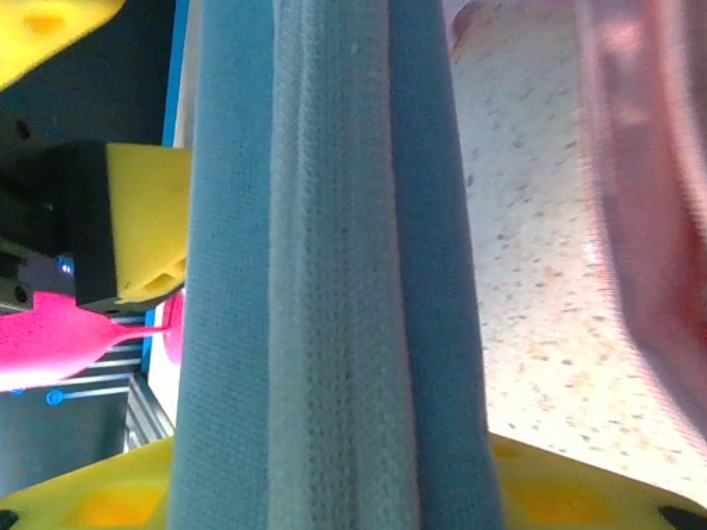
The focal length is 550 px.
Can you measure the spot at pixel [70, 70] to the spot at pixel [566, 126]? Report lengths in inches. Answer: About 20.4 in.
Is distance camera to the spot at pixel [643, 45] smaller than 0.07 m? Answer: No.
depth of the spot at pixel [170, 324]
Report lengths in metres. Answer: About 0.521 m.
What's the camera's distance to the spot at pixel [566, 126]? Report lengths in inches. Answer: About 8.0 in.
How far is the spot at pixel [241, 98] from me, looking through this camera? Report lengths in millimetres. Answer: About 68 mm.
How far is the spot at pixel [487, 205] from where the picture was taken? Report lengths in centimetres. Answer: About 23.1 cm.
